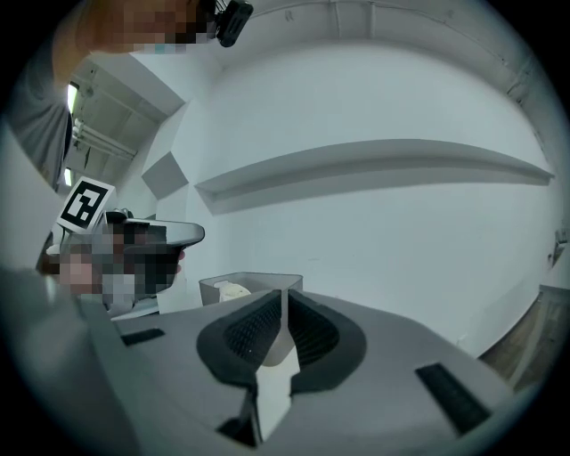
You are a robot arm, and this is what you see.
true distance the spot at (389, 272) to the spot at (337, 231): 30 centimetres
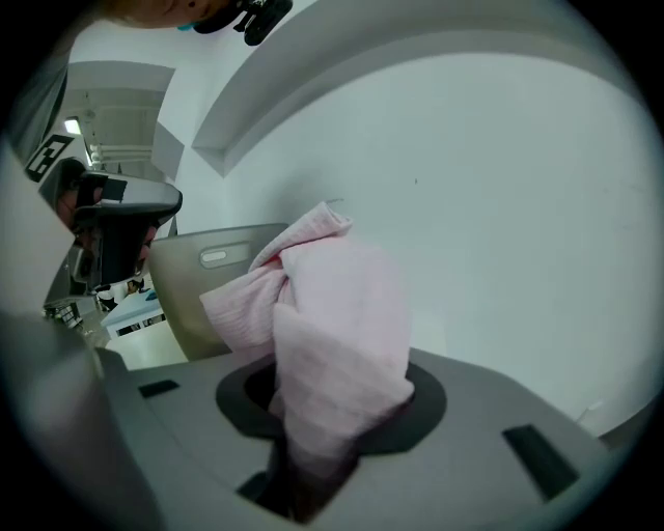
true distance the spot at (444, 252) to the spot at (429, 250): 3 centimetres
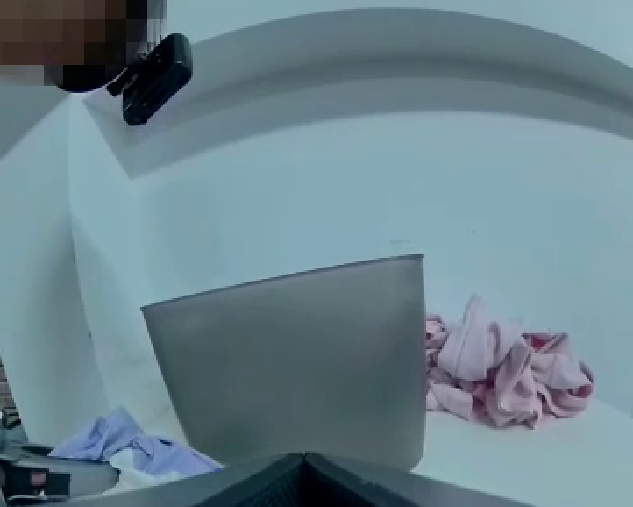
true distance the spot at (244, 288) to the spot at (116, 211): 47 centimetres
